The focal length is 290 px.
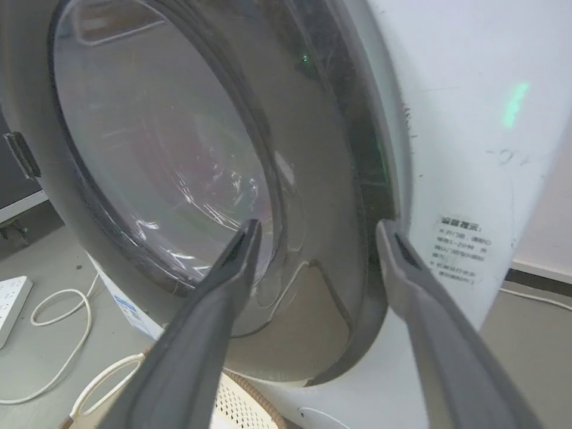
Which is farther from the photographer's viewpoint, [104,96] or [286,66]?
[104,96]

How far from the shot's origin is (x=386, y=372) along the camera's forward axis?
10.66 inches

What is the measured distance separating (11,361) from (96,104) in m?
0.708

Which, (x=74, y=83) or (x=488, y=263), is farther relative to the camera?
(x=74, y=83)

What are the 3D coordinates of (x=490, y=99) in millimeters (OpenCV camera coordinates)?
(94, -53, 124)

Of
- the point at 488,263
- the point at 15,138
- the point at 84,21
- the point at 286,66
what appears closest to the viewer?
the point at 286,66

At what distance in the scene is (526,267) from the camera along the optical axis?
66.3cm

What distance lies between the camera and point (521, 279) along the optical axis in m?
0.683

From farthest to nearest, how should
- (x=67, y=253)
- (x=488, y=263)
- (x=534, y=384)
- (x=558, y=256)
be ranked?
1. (x=67, y=253)
2. (x=558, y=256)
3. (x=534, y=384)
4. (x=488, y=263)

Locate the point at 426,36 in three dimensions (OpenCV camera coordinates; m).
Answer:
(0.064, -0.082, 0.126)

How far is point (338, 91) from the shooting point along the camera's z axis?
0.111 metres

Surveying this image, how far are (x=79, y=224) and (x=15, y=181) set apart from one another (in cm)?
77.2

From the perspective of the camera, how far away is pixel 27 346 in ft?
2.312

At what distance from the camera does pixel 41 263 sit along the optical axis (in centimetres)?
97.0

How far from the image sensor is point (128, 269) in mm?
406

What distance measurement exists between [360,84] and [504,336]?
28.84 inches

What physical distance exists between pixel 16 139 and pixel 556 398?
94.3cm

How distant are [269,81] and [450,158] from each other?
0.328ft

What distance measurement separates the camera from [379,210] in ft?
0.419

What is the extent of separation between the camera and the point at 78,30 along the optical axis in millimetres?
261

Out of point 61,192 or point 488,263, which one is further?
point 61,192

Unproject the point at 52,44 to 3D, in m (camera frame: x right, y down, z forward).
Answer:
(-0.224, -0.163, 0.285)
